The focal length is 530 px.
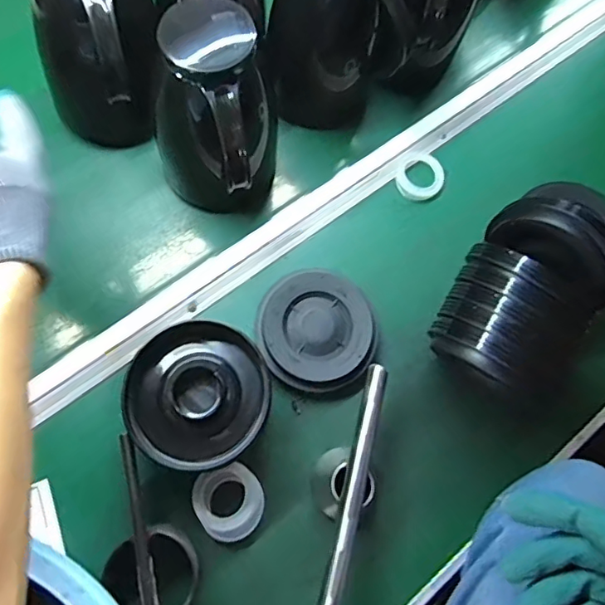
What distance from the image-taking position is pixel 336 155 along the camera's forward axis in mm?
712

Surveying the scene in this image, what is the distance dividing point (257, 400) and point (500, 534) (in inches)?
8.85

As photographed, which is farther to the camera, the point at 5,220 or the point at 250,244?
the point at 250,244

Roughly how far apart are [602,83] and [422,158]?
1.000 ft

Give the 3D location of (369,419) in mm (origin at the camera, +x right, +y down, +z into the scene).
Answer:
(59, 101, 494)

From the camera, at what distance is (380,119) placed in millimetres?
689

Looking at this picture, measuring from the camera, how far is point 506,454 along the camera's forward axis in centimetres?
54.7

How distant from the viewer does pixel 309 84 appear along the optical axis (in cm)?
59.5

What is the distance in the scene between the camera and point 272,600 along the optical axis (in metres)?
0.50

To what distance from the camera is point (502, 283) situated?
0.48m

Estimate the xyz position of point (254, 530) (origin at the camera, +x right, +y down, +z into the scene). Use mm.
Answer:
(-45, 202, 512)

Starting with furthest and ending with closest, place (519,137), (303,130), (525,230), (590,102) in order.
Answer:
1. (519,137)
2. (590,102)
3. (303,130)
4. (525,230)

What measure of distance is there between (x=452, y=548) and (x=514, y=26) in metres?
0.75

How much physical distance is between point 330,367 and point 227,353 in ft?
0.35

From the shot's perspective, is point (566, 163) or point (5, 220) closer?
point (5, 220)

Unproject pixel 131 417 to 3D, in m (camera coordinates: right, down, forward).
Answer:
(-0.144, 0.094, 0.459)

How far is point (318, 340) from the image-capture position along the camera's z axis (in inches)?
21.43

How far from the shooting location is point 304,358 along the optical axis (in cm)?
53.7

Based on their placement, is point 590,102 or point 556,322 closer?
point 556,322

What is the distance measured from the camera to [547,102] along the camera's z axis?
0.75 metres

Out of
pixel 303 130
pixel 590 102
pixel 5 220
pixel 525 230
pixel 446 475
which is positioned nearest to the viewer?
pixel 5 220

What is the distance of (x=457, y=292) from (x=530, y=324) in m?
0.08

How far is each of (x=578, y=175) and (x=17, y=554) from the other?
81.1cm
